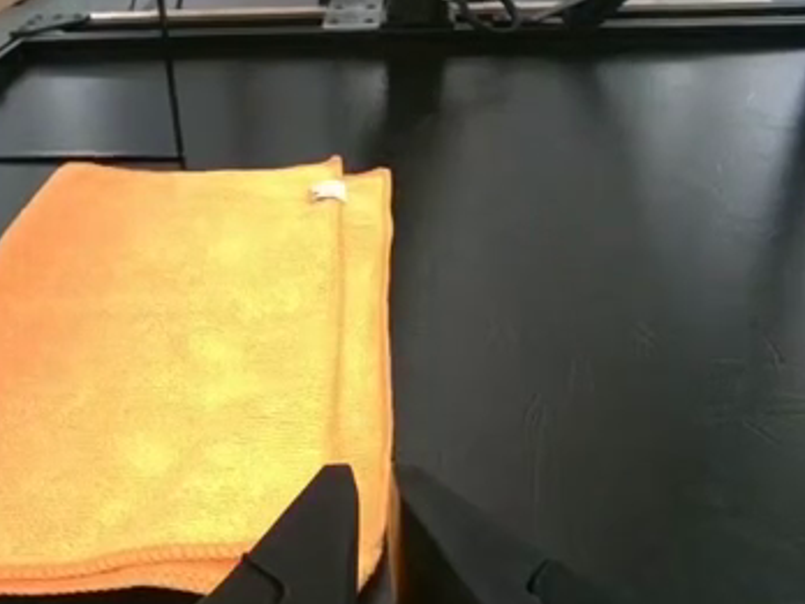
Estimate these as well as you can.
Input: Is the gripper going to be short of the orange cloth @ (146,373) even after moving 9 centimetres in the direction it points?
Options: Yes | No
Output: Yes
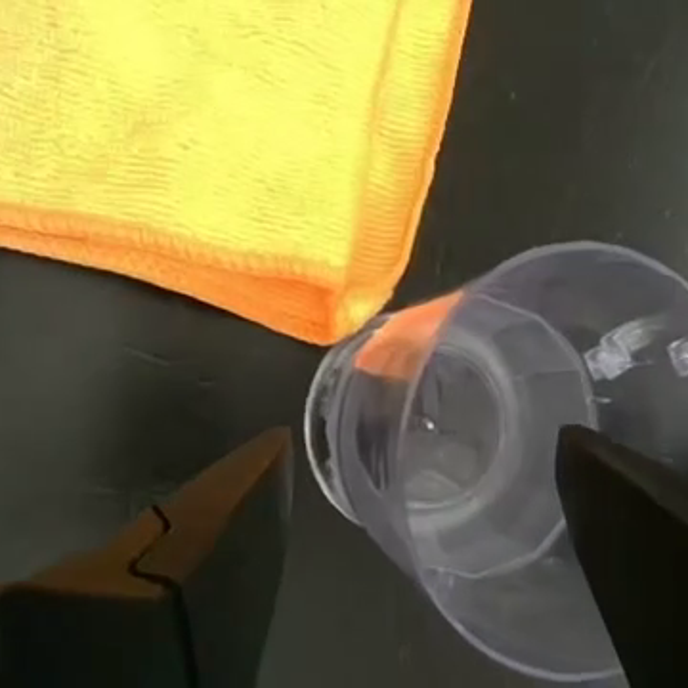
Input: Is the gripper going to be short of the orange cloth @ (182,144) even after moving 3.2 centimetres in the direction it points?
Options: No | Yes
Output: Yes
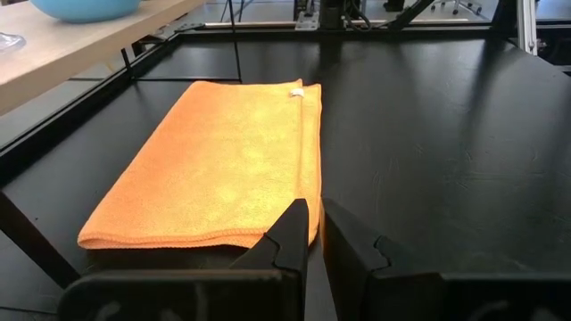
Input: Is the gripper going to be short of the orange cloth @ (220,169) even after moving 40 centimetres in the direction it points?
Options: No | Yes
Output: No
